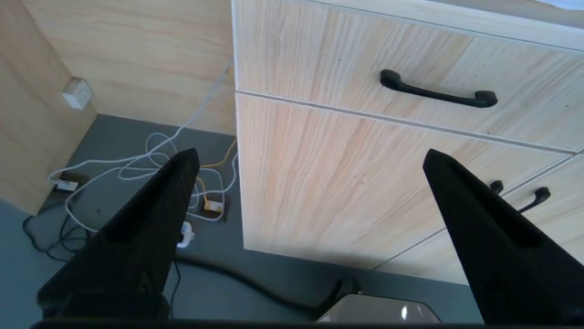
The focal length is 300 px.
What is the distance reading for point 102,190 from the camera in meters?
0.995

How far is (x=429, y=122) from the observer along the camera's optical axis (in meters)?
0.367

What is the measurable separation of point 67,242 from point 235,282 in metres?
0.521

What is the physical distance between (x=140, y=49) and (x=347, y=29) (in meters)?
0.805

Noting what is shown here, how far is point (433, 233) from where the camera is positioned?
2.170 ft

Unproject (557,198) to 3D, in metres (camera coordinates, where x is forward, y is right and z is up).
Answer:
(0.484, 0.422, -0.051)

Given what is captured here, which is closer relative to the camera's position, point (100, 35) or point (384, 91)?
point (384, 91)

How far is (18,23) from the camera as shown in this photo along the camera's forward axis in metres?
0.795

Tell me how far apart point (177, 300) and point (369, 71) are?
851mm

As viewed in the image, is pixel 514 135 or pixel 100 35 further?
pixel 100 35

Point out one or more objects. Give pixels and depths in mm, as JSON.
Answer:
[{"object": "cabinet drawers", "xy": [366, 156], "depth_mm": 442}]

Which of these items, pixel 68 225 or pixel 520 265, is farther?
pixel 68 225

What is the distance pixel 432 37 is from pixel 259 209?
46.9cm

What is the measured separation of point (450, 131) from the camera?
0.376 metres

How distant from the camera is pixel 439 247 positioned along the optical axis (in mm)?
734

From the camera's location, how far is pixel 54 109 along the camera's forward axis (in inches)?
36.90

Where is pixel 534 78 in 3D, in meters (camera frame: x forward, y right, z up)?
(0.299, 0.238, 0.087)

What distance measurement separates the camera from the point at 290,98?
35.8 cm
